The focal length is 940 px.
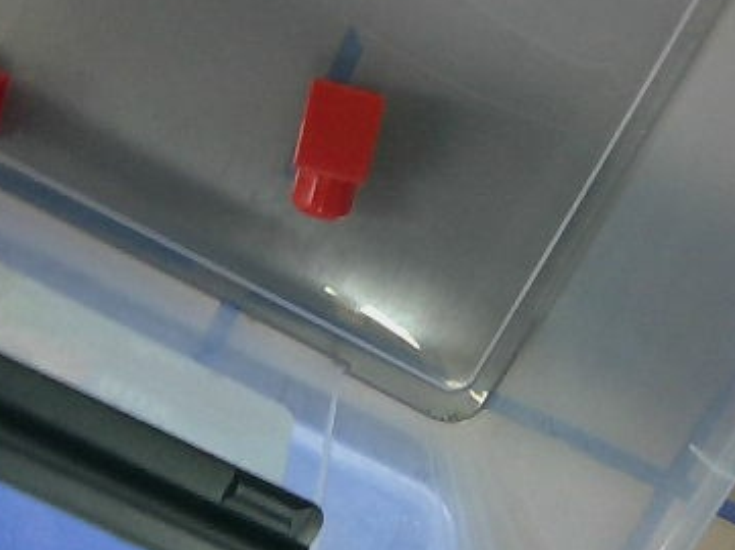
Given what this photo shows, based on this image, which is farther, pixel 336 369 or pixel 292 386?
pixel 336 369

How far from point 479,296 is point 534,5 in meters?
0.135

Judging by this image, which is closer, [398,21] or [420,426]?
[398,21]

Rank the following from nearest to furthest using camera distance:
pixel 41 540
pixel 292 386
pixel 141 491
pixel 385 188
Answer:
pixel 141 491 → pixel 292 386 → pixel 385 188 → pixel 41 540

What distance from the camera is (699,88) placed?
42.4 cm

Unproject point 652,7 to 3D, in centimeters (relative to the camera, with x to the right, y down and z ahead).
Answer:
(12.7, -12.0, 41.5)

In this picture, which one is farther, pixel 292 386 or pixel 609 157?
pixel 609 157

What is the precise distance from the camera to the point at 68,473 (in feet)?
0.904

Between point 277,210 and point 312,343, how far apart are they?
0.065m

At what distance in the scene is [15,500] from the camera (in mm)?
458

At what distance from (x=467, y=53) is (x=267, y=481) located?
0.219 meters

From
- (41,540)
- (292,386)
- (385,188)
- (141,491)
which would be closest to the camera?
(141,491)

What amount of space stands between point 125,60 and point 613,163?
0.224 meters

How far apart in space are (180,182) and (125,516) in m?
0.184

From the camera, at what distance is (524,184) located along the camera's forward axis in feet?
1.415

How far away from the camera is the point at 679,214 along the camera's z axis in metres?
0.437

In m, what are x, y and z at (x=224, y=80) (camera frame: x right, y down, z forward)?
(-0.062, -0.085, 0.415)

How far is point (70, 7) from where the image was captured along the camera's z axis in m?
0.405

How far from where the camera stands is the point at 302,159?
15.30 inches

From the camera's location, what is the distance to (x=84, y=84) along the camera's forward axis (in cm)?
41.3

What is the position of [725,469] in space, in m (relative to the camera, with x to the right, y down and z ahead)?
(0.109, 0.059, 0.285)

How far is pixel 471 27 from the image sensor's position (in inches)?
16.30

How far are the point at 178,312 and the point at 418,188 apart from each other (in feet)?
0.395
